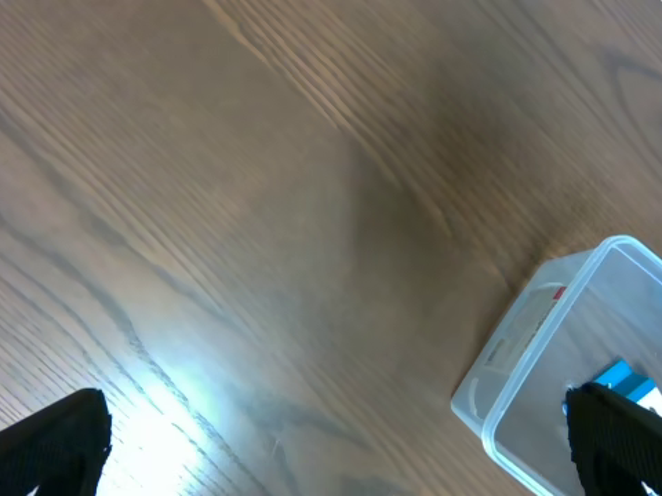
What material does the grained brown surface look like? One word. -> Wood
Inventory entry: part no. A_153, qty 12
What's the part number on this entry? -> A_153
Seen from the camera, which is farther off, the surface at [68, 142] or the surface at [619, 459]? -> The surface at [68, 142] is further away.
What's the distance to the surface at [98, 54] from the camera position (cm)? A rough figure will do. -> About 38 centimetres.
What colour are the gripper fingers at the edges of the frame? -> The gripper fingers are black.
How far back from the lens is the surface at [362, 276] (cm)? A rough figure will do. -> It's about 38 centimetres away.
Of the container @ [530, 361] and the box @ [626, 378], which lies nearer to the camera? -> The nearer one is the container.
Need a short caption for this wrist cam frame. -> Gripper over a clear plastic bin on a table
